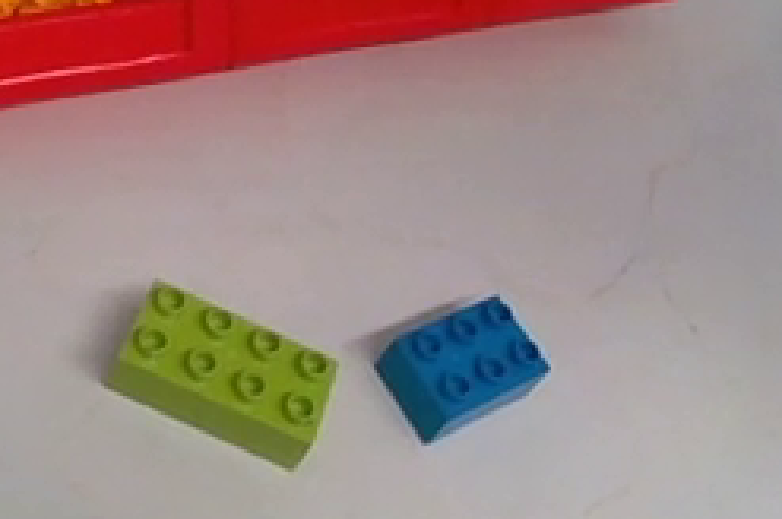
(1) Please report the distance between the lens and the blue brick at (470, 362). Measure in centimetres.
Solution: I'd say 40.7 centimetres.
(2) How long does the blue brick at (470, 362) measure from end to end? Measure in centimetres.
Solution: I make the blue brick at (470, 362) about 4.9 centimetres.
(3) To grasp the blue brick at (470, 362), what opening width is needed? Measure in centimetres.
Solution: It measures about 3.4 centimetres.
